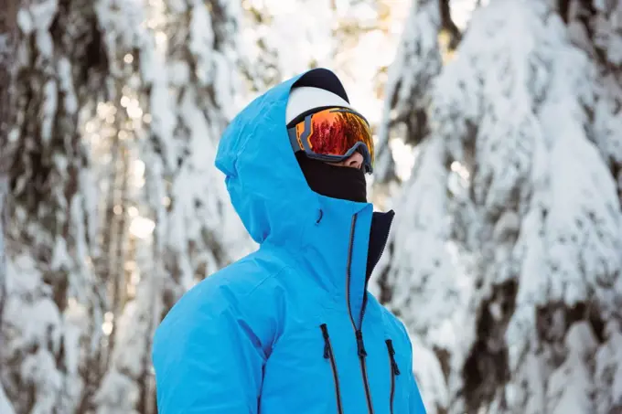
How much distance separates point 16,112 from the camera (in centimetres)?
461

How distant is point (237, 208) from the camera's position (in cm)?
156

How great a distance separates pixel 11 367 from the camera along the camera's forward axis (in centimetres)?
438

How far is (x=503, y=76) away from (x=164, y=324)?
2.96m

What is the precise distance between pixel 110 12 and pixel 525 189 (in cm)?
299

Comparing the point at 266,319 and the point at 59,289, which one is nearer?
the point at 266,319

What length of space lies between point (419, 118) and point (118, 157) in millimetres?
3142

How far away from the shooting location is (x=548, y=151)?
364 centimetres

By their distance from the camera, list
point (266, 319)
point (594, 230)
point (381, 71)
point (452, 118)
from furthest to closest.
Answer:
point (381, 71)
point (452, 118)
point (594, 230)
point (266, 319)

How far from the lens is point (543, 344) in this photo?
11.9 feet

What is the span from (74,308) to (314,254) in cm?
384

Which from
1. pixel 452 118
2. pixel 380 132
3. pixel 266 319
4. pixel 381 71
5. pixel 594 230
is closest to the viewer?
pixel 266 319

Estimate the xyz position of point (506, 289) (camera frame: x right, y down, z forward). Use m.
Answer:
(0.96, 0.40, 3.80)

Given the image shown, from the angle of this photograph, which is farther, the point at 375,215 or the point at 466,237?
the point at 466,237

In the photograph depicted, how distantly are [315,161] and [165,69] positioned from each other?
4.22 m

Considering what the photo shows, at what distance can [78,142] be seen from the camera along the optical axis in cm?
502

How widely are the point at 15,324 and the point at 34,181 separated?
90 cm

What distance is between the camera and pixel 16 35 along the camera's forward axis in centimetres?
364

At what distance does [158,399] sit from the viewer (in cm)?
130

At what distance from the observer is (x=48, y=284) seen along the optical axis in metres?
4.73

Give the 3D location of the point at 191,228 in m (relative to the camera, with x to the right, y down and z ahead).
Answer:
(-0.83, 0.15, 5.37)

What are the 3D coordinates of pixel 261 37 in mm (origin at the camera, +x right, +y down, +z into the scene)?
(-426, -1447, 6637)
